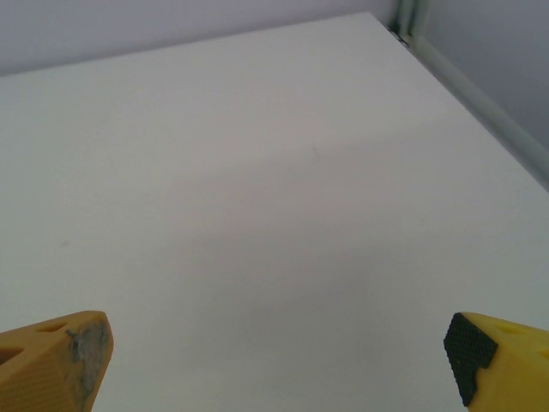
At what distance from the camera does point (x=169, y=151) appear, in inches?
It's about 11.6 inches away.

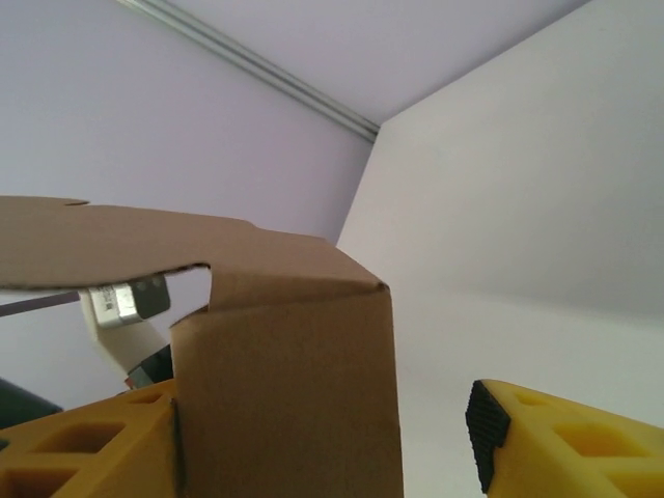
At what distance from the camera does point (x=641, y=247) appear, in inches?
It's about 10.8 inches away.

